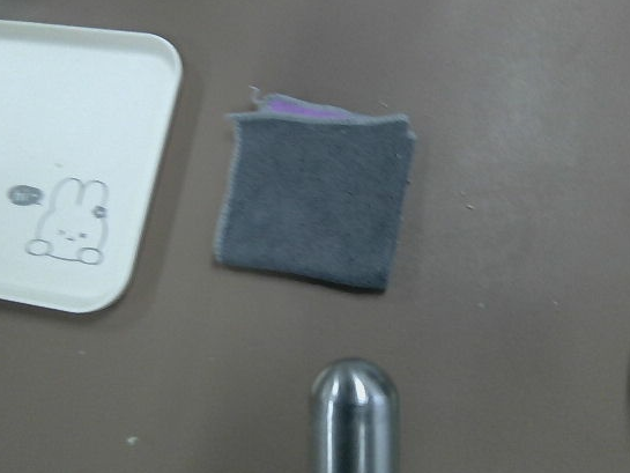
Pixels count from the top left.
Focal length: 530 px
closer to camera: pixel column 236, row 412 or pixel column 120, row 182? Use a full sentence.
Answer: Out of pixel column 236, row 412 and pixel column 120, row 182, closest to the camera is pixel column 236, row 412.
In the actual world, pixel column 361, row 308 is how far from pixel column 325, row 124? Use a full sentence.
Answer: The vector from pixel column 361, row 308 to pixel column 325, row 124 has a length of 13.4 centimeters.
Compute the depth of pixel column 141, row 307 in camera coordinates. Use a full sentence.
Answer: The range from the camera to pixel column 141, row 307 is 37.3 centimeters.
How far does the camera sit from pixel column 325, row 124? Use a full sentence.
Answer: The estimated depth of pixel column 325, row 124 from the camera is 38.7 centimeters.
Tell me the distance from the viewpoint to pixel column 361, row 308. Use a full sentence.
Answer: The z-distance from the camera to pixel column 361, row 308 is 35.8 centimeters.
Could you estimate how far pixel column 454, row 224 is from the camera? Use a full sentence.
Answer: Seen from the camera, pixel column 454, row 224 lies at a depth of 36.7 centimeters.
